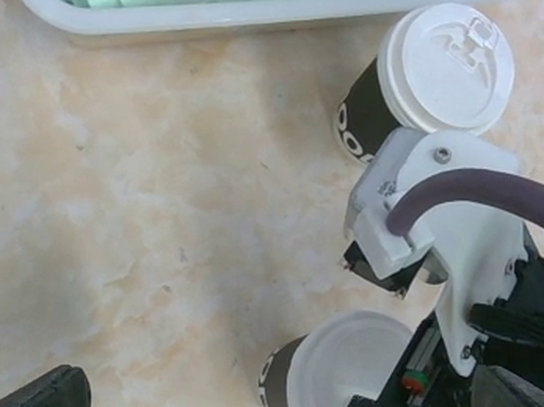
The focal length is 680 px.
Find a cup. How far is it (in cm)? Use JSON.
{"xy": [435, 85], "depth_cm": 41.1}
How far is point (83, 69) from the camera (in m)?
0.46
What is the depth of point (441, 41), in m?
0.42
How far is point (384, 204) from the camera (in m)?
0.21
